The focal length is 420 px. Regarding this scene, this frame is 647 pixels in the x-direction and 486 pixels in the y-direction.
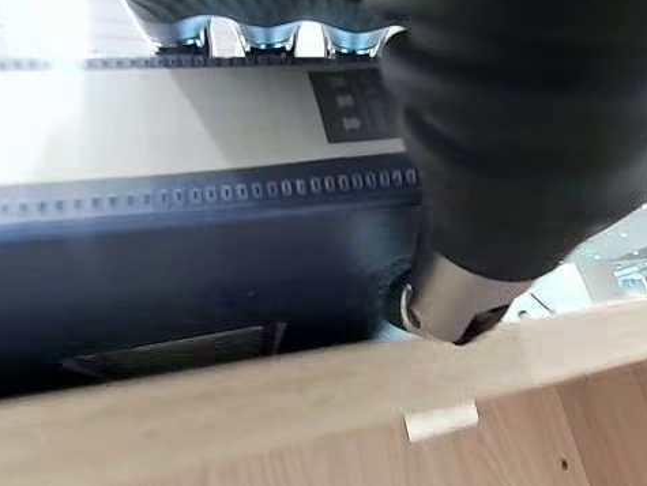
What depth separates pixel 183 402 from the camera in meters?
0.09

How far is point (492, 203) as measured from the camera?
70 mm

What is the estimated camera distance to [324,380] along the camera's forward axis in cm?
10.5

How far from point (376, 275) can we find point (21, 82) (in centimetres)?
8.9

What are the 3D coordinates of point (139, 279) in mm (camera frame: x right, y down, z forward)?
(-42, 8, 96)

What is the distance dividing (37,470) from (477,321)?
0.297ft

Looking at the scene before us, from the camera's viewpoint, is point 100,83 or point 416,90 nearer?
point 416,90

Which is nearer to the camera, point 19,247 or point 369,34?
point 19,247

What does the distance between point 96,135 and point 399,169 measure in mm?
61

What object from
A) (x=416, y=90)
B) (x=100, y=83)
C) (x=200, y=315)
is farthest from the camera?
(x=200, y=315)

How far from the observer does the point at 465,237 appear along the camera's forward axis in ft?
0.26

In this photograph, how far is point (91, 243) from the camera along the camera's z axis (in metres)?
0.08

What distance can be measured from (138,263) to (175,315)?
0.03 metres

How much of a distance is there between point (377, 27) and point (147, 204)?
6.2 cm

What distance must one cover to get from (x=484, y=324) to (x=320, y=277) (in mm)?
42

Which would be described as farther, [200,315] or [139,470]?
[200,315]

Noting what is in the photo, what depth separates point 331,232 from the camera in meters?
0.09

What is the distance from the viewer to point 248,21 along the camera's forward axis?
3.62 inches

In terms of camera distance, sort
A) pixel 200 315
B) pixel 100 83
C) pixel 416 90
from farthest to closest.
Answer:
pixel 200 315
pixel 100 83
pixel 416 90

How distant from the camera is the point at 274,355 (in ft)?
0.42

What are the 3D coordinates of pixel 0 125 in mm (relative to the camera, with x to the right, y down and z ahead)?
(-60, -22, 80)

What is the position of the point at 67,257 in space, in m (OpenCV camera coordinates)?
(-0.049, 0.003, 0.081)

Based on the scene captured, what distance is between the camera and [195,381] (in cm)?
9.3
